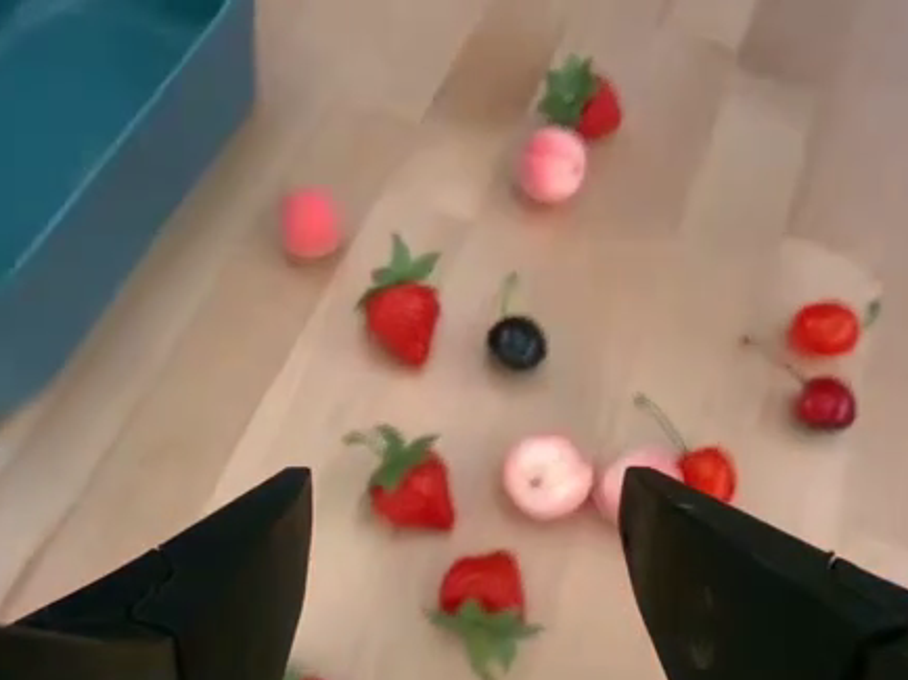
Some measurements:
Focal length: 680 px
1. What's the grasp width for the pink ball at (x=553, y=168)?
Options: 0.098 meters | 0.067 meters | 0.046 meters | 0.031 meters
0.031 meters
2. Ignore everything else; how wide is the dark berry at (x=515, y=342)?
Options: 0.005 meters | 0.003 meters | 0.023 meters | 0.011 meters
0.023 meters
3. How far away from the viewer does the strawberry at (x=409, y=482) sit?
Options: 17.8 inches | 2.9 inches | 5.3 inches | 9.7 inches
9.7 inches
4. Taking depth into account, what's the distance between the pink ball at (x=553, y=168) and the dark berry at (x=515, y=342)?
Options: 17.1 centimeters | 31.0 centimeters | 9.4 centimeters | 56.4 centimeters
9.4 centimeters
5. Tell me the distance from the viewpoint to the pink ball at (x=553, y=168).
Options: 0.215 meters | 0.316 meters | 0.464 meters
0.316 meters
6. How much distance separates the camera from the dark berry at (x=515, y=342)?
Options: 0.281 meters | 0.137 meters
0.281 meters
